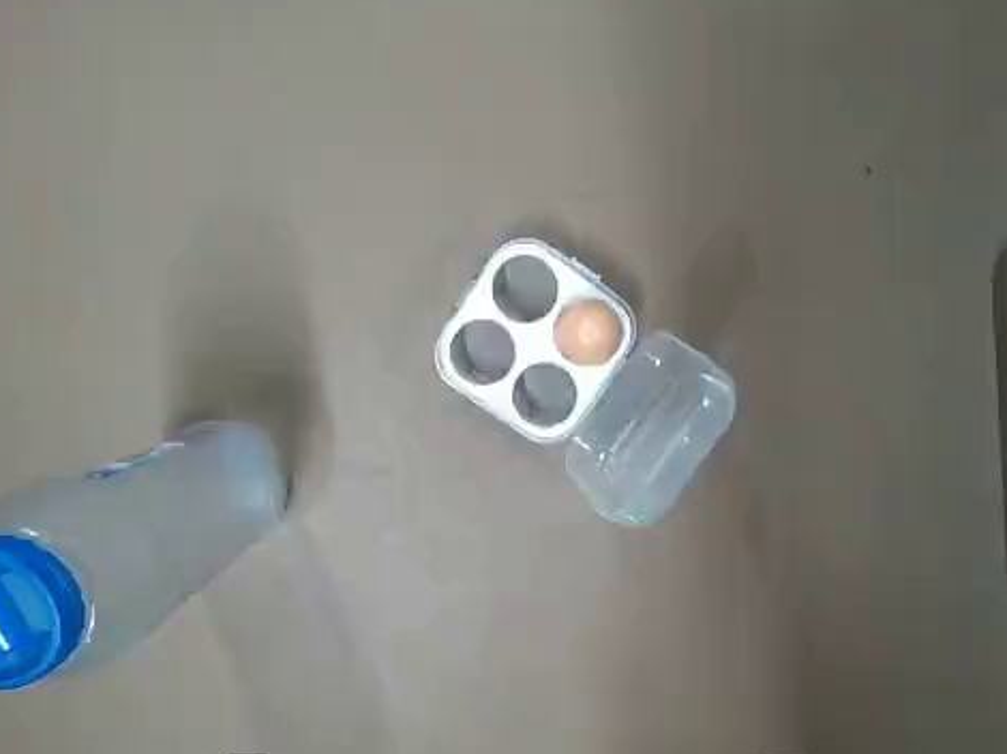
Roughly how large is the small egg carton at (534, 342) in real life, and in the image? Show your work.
Physical span ≈ 10.5 cm
Edges: (488, 410), (585, 268)
Apparent span = sqrt((585 - 488)^2 + (410 - 268)^2) = 172 px
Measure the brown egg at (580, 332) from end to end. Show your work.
Physical span ≈ 4.1 cm
Edges: (553, 332), (622, 332)
Apparent span = 622 - 553 = 69 px
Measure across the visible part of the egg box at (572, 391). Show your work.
Physical span ≈ 9.8 cm
Edges: (536, 440), (631, 313)
Apparent span = sqrt((631 - 536)^2 + (440 - 313)^2) = 159 px
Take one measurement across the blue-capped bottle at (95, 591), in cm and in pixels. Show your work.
Physical span ≈ 8.2 cm
Edges: (54, 480), (118, 653)
Apparent span = sqrt((118 - 54)^2 + (653 - 480)^2) = 184 px
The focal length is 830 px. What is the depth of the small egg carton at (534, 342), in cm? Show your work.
Depth = focal length * physical span / apparent span = 830 * 10.5 / 172 = 50.7 cm
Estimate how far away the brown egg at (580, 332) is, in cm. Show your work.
Depth = focal length * physical span / apparent span = 830 * 4.1 / 69 = 49.3 cm
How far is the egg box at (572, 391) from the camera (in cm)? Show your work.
Depth = focal length * physical span / apparent span = 830 * 9.8 / 159 = 51.2 cm
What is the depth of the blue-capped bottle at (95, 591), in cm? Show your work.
Depth = focal length * physical span / apparent span = 830 * 8.2 / 184 = 37.0 cm
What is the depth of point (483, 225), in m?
0.528
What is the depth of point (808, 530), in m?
0.576
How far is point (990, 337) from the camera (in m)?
0.545
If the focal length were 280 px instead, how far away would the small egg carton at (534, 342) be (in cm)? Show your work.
Depth = focal length * physical span / apparent span = 280 * 10.5 / 172 = 17.1 cm
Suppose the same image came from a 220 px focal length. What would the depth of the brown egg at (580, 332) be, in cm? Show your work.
Depth = focal length * physical span / apparent span = 220 * 4.1 / 69 = 13.1 cm
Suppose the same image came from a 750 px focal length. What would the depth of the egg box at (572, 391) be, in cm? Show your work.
Depth = focal length * physical span / apparent span = 750 * 9.8 / 159 = 46.2 cm
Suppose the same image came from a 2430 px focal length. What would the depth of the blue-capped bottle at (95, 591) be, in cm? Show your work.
Depth = focal length * physical span / apparent span = 2430 * 8.2 / 184 = 108.3 cm
